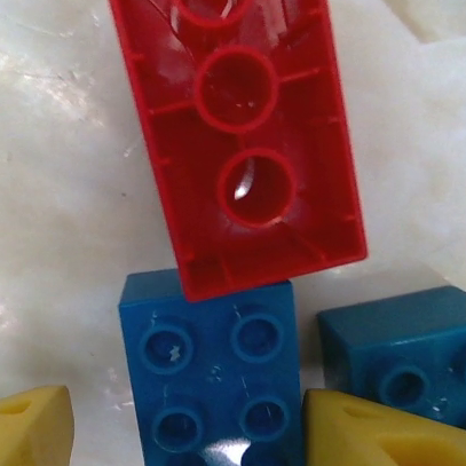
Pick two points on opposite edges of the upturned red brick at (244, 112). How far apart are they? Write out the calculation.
Real size ≈ 3.1 cm
Endpoints: (144, 135), (341, 90)
Size in pixels = √((341 - 144)² + (135 - 90)²) = 202 px
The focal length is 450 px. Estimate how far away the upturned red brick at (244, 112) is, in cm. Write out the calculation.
Distance = focal length × real size / size in pixels = 450 × 3.1 / 202 = 6.9 cm
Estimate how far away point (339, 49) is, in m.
0.090
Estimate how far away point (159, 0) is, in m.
0.071
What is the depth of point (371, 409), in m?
0.079
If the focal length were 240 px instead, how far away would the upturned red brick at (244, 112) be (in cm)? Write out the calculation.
Distance = focal length × real size / size in pixels = 240 × 3.1 / 202 = 3.7 cm
